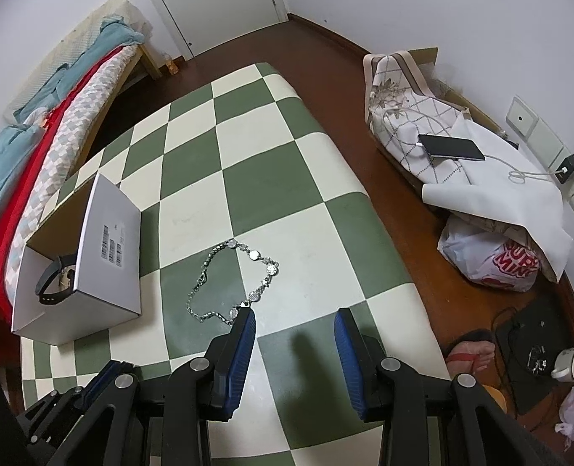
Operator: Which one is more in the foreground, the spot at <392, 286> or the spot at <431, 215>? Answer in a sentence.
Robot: The spot at <392, 286> is the nearer one.
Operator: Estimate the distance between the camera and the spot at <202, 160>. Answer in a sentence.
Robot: The depth is 9.7 in.
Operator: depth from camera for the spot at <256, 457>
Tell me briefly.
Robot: 4.5 in, roughly.
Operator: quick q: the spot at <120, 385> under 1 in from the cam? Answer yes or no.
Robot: No
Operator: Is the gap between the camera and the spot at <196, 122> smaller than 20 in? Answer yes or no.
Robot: Yes
